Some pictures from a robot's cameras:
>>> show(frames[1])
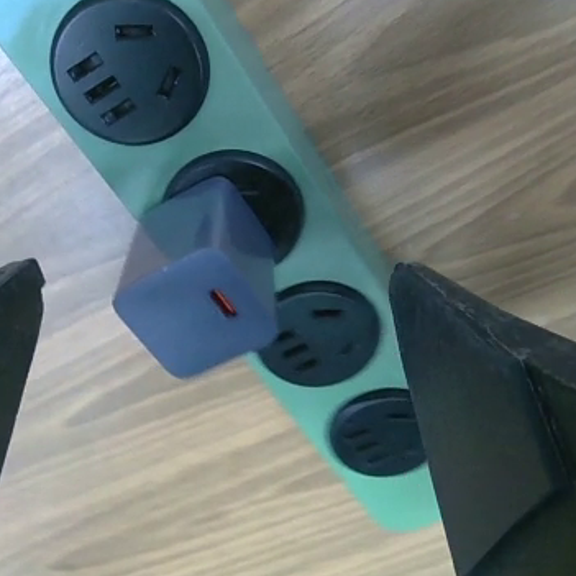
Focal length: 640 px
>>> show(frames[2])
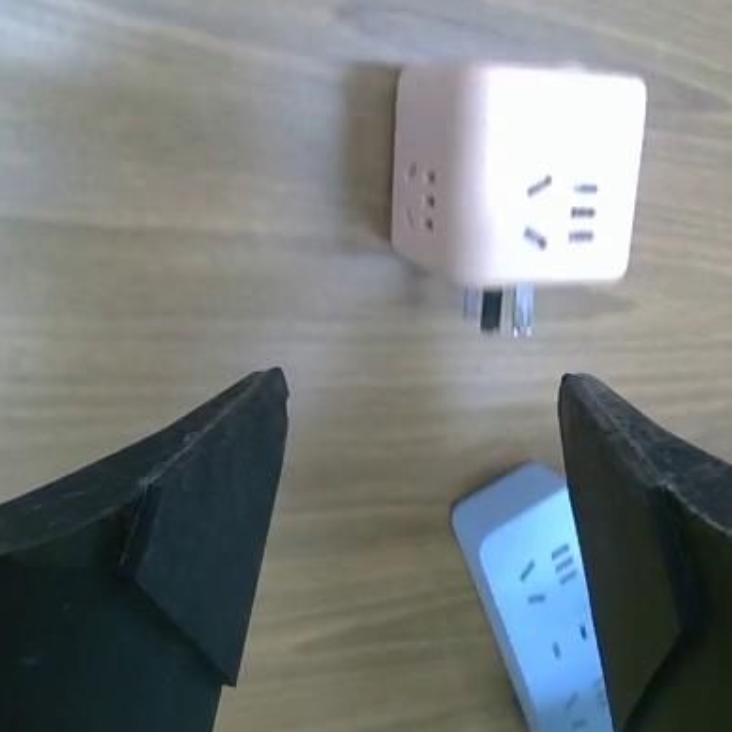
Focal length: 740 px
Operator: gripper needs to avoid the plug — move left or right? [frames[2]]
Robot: Left
